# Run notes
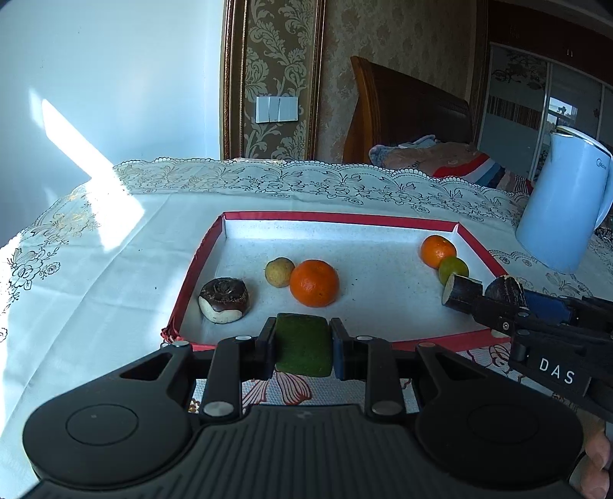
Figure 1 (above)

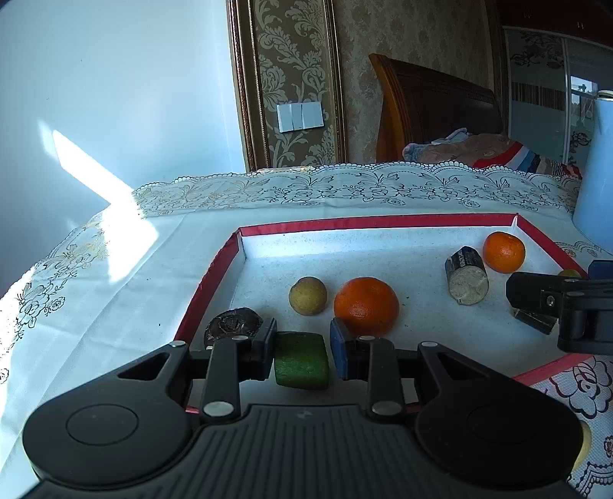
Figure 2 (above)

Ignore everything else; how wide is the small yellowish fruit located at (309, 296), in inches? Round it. About 1 in.
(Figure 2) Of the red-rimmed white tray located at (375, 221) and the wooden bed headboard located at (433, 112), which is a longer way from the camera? The wooden bed headboard.
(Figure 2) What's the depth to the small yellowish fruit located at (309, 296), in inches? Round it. About 8 in.
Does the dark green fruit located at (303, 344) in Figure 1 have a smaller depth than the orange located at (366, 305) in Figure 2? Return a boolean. True
